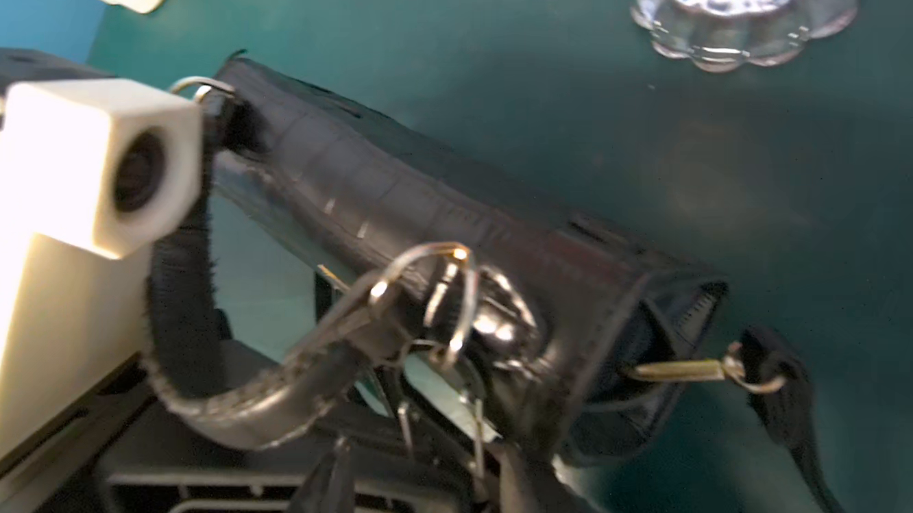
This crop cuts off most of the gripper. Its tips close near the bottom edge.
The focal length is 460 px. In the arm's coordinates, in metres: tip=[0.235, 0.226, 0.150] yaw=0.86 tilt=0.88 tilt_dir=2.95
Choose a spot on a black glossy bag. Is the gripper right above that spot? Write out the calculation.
Black glossy bag: pixel (435, 206)
Spot straight below the gripper: (475, 484)
Gap right in the image ≈ -0.008 m
Gap up in the image ≈ 0.067 m
Image right, in the arm's axes = (cos(yaw), sin(yaw)) = (cos(0.86), sin(0.86)) = (0.652, 0.758)
Image up, in the arm's axes = (-sin(yaw), cos(yaw)) = (-0.758, 0.652)
Move = gap right × image right + gap up × image up = -0.008 × (0.652, 0.758) + 0.067 × (-0.758, 0.652) = (-0.056, 0.038) m
Target = tip + move = (0.235, 0.226) + (-0.056, 0.038) = (0.179, 0.264) m
Distance to move = √((-0.056)² + 0.038²) = 0.068 m
Lined up (within 0.02 m)? 0.068 ≥ 0.02, so no
